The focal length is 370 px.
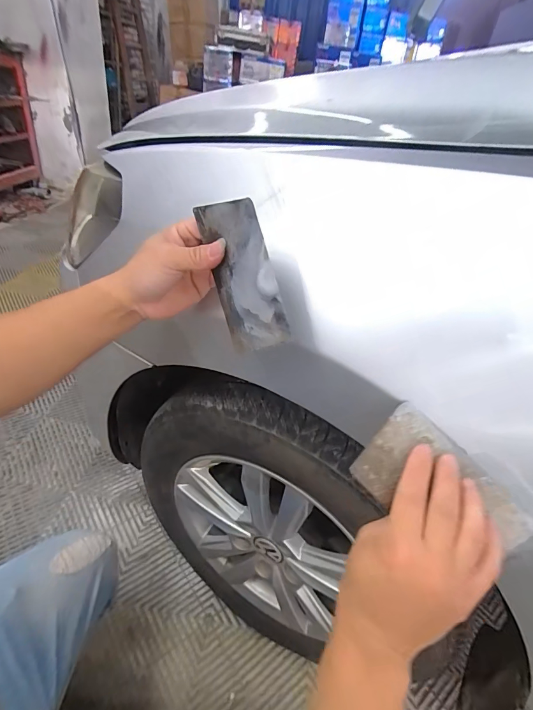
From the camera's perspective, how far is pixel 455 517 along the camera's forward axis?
24.6 centimetres

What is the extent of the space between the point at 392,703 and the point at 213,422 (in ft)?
1.098

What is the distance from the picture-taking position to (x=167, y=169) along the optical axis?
478 millimetres

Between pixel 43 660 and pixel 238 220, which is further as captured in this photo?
pixel 43 660

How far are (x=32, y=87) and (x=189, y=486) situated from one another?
2621 mm

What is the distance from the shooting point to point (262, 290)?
0.281 m

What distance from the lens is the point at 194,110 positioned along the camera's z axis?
510mm

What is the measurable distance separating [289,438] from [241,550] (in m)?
0.312

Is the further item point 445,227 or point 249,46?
point 249,46

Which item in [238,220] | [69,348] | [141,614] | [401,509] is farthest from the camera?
[141,614]

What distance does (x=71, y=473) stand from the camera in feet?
3.159

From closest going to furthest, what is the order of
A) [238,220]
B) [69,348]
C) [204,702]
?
[238,220]
[69,348]
[204,702]

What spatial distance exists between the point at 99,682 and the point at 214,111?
920mm

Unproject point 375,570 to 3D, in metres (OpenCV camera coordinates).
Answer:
(0.070, 0.138, 0.238)

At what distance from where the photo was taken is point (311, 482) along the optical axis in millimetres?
444

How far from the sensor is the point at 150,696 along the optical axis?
0.641 m

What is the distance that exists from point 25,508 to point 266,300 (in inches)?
35.35

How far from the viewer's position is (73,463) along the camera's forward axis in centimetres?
98.7

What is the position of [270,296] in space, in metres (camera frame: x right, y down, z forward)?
(0.003, -0.045, 0.282)

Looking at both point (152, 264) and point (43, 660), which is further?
point (43, 660)

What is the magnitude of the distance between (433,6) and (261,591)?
8.166 ft

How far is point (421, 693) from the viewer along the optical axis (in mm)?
697

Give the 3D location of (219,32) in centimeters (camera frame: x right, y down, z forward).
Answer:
(-27.6, -187.1, 215.9)
